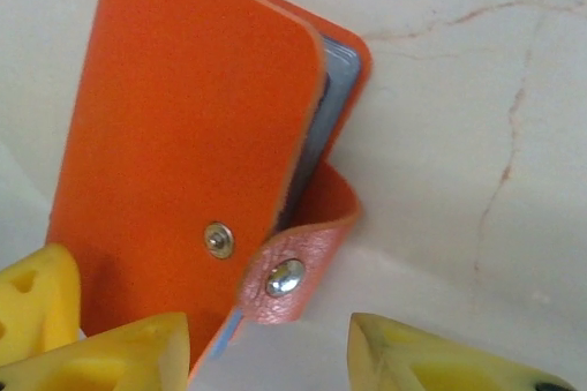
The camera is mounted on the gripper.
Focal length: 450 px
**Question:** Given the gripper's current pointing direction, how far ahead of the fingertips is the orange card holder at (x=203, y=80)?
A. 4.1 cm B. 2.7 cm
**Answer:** B

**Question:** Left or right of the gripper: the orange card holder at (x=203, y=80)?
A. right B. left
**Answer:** B

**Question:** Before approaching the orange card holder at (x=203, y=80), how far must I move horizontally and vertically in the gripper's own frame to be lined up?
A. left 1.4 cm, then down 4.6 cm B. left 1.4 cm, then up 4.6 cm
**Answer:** B

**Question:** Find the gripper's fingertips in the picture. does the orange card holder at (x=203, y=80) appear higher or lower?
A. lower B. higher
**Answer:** B

